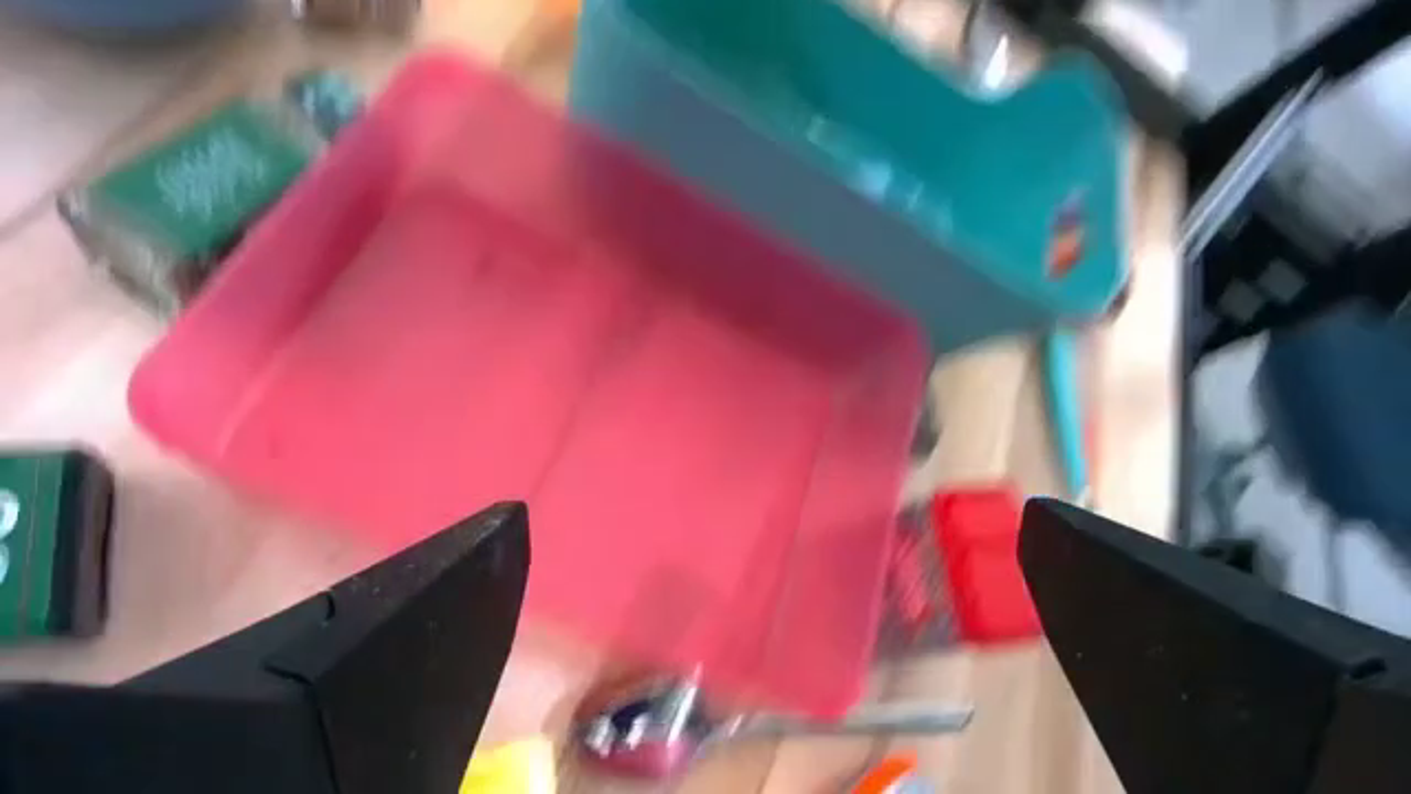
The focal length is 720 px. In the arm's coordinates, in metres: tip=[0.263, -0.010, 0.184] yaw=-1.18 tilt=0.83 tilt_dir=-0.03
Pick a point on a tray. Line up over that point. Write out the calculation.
Tray: at (552, 420)
Spot straight below the gripper: (532, 631)
Offset right in the image ≈ 0.000 m
Offset up in the image ≈ 0.090 m
Image right, in the arm's axes = (cos(yaw), sin(yaw)) = (cos(-1.18), sin(-1.18)) = (0.381, -0.925)
Image up, in the arm's axes = (-sin(yaw), cos(yaw)) = (0.925, 0.381)
Move = offset right × image right + offset up × image up = 0.000 × (0.381, -0.925) + 0.090 × (0.925, 0.381) = (0.083, 0.034) m
Goal = tip + move = (0.263, -0.010) + (0.083, 0.034) = (0.346, 0.024) m
Distance to move = √(0.083² + 0.034²) = 0.090 m
Lined up before moving (within 0.02 m)? 0.090 ≥ 0.02, so no
